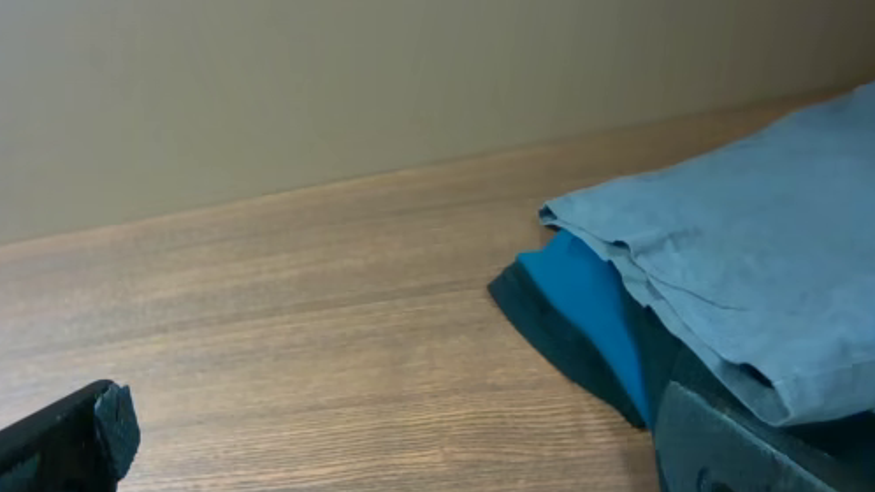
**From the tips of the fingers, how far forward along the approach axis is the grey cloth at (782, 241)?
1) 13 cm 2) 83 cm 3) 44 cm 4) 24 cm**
4) 24 cm

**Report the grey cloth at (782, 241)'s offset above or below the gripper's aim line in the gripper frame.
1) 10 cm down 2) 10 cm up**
1) 10 cm down

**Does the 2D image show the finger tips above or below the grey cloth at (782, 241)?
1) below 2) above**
1) below

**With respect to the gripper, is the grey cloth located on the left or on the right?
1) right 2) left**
1) right

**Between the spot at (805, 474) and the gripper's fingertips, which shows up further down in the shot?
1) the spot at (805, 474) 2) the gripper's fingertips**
1) the spot at (805, 474)

